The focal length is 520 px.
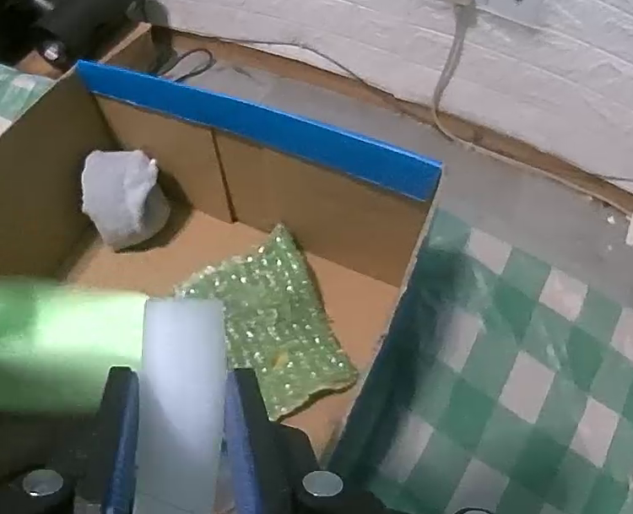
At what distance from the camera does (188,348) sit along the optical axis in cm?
11.7

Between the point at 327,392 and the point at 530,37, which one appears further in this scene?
the point at 530,37

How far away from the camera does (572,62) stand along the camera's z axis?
690 mm

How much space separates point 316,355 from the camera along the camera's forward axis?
0.279 meters

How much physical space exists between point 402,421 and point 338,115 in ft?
2.426

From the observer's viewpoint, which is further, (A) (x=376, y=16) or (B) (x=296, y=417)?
(A) (x=376, y=16)

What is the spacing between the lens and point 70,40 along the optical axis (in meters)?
0.766

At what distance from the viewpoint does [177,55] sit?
0.990m

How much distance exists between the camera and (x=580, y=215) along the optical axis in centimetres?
82.3

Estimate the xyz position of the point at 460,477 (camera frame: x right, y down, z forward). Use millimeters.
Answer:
(84, 116, 258)

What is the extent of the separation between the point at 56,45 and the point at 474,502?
2.917ft

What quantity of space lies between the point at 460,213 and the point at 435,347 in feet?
1.896

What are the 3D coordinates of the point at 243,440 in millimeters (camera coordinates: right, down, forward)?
(-13, 35, 94)

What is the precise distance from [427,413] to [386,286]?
0.081 m

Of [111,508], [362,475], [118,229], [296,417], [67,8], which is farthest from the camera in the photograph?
[67,8]

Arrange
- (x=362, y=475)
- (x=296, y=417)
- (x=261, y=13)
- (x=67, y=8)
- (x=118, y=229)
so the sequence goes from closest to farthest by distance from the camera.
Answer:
(x=362, y=475), (x=296, y=417), (x=118, y=229), (x=67, y=8), (x=261, y=13)

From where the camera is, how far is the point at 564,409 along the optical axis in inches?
11.12

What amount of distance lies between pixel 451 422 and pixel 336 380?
0.226 ft

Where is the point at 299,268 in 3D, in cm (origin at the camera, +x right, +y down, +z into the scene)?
(-1.0, 0.7, 29.9)

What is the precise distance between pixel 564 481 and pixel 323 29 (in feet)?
2.616

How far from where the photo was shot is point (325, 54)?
2.953 ft

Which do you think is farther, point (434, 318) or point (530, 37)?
point (530, 37)

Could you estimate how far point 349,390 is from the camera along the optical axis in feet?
0.922
